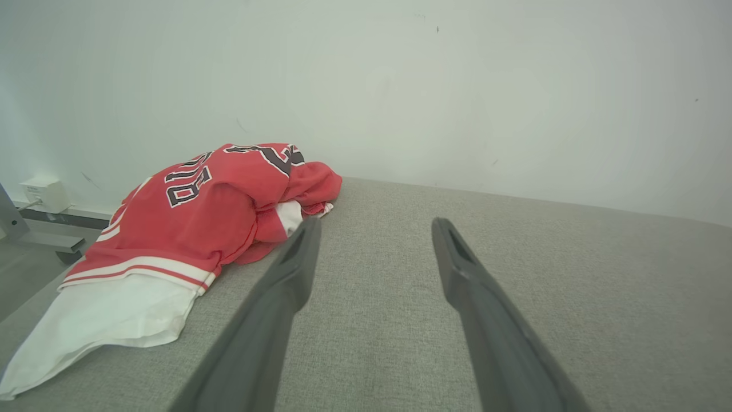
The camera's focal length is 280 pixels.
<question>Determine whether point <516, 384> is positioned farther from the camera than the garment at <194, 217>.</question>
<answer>no</answer>
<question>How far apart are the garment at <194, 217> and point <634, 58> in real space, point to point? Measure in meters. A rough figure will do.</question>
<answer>Close to 0.78 meters.</answer>
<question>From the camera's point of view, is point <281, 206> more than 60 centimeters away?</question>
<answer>no</answer>
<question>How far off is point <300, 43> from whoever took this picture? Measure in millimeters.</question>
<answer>About 530 millimeters from the camera.</answer>
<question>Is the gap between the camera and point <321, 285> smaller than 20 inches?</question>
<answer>yes</answer>
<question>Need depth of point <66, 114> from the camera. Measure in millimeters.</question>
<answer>624 millimeters, roughly.</answer>
